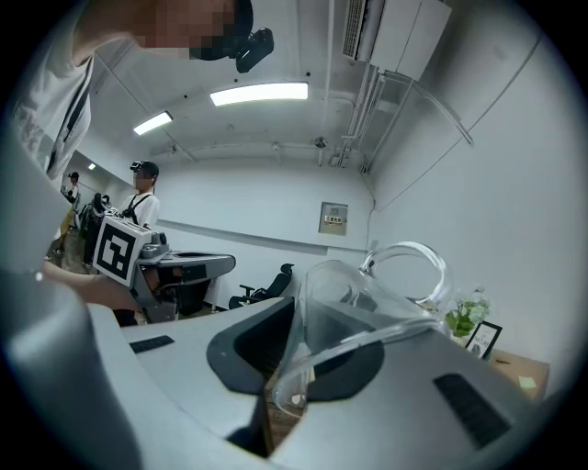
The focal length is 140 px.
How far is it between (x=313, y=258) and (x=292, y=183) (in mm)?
1381

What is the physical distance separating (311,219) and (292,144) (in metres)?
1.347

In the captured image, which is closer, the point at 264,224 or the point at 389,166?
the point at 389,166

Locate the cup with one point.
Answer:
(367, 285)

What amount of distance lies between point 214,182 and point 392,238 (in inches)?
130.09

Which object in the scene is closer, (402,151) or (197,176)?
(402,151)

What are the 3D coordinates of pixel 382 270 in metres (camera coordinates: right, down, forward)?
(1.216, 0.529, 1.728)

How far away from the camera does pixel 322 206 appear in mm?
2317

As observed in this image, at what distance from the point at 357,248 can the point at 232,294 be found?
89.11 inches

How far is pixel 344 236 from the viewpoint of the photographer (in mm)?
2185

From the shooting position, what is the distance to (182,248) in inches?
95.83

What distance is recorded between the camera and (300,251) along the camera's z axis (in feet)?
7.422

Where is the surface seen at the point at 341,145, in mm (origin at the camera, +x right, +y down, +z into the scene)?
(760, -1460, 2040)

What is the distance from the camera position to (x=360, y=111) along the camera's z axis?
136.8cm

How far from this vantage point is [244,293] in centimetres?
219.3

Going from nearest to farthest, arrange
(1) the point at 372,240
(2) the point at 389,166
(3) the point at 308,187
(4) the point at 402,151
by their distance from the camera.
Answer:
(4) the point at 402,151 → (2) the point at 389,166 → (1) the point at 372,240 → (3) the point at 308,187

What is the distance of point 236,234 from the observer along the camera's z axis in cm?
239.3

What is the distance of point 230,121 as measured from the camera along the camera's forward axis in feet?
6.206
